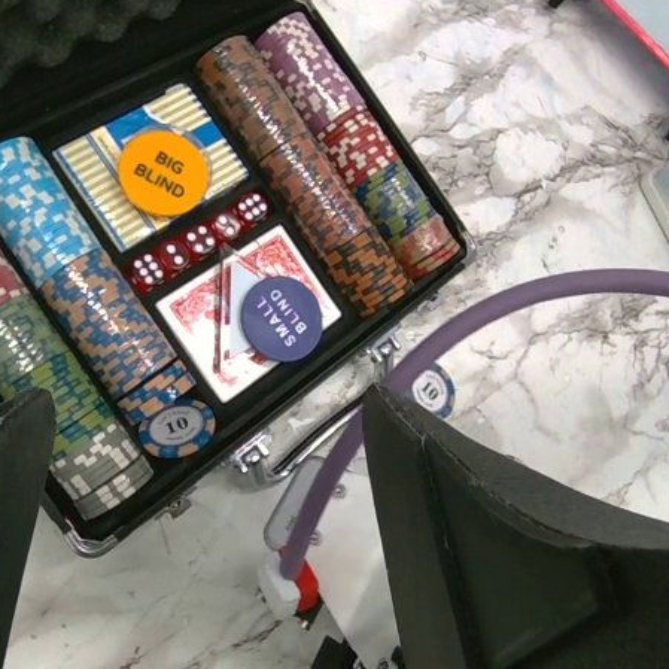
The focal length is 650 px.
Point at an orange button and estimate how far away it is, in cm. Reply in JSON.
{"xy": [164, 169], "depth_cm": 34.6}
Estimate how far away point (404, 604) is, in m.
0.12
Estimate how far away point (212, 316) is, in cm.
35.2
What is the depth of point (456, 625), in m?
0.09
